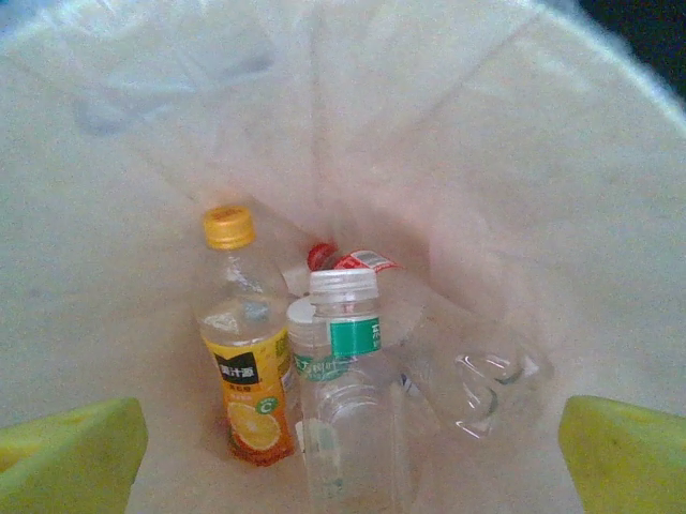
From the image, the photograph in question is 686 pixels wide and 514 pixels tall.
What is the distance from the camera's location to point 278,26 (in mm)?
157

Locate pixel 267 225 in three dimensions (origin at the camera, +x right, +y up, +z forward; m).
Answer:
(-0.055, 0.026, 0.301)

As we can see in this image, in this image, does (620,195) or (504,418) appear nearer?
(620,195)

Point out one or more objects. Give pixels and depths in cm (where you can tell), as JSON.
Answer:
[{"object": "green-banded clear bottle", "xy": [345, 397]}, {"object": "orange juice bottle", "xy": [244, 365], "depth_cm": 28.1}]

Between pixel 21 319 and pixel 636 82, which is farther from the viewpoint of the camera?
pixel 21 319

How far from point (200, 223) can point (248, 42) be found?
5.05 inches

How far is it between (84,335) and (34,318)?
0.104 feet

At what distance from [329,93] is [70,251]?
13.6 cm

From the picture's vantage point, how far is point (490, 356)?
0.204m

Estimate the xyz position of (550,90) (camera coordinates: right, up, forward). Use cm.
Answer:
(6.9, 5.7, 14.0)

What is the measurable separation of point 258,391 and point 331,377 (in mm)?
87

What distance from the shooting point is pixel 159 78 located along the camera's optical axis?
6.35 inches

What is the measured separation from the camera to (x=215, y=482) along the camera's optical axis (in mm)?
270

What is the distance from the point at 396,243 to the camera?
30.6cm

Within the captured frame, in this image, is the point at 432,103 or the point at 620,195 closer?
the point at 620,195

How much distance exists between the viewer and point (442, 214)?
247mm

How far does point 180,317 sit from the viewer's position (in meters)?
0.273

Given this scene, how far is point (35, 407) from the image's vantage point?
0.173 m
